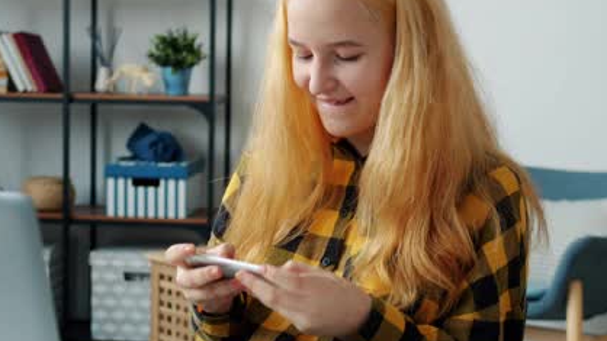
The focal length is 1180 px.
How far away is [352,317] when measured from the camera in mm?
1415

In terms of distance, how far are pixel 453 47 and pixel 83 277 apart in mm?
2996

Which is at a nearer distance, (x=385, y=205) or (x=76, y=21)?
(x=385, y=205)

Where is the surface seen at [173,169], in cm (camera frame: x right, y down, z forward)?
(-45, 0, 404)

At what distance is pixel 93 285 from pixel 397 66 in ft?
8.75

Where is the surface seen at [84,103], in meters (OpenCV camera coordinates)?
(-0.80, -0.25, 4.30)

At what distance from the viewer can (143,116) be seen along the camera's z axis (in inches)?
172

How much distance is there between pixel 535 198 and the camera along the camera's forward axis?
1.68 meters

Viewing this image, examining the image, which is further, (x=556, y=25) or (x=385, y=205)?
(x=556, y=25)

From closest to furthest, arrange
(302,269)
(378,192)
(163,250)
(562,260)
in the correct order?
(302,269), (378,192), (562,260), (163,250)

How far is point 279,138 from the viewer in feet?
5.65

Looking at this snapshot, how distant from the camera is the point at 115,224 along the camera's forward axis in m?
4.08

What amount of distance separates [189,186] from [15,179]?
751 millimetres

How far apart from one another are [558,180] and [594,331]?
63 cm

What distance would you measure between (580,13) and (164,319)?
5.92 ft

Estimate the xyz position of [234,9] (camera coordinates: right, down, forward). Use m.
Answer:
(-0.25, -0.59, 4.28)

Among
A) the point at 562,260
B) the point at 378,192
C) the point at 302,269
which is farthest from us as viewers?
the point at 562,260

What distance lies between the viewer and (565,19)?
4171 millimetres

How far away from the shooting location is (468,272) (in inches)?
61.4

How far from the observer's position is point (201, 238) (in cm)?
429

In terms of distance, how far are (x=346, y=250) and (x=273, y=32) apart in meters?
0.35

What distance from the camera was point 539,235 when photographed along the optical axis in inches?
67.3

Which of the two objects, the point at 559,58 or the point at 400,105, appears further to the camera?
the point at 559,58
